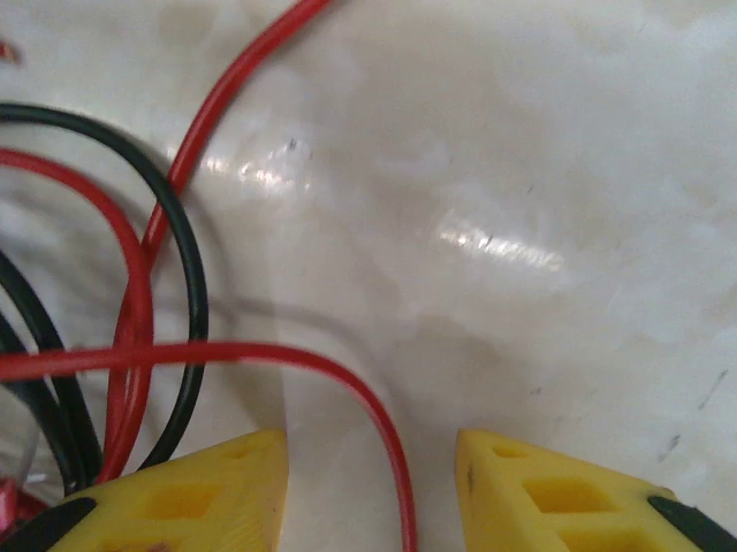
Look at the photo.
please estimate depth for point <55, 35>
around 0.077 meters
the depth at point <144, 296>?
around 0.082 meters
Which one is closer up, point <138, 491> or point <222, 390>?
point <138, 491>
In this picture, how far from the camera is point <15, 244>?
around 0.085 meters
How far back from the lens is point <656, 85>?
around 0.079 meters
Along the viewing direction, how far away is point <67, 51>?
around 0.078 meters
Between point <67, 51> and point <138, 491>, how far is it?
around 0.074 meters
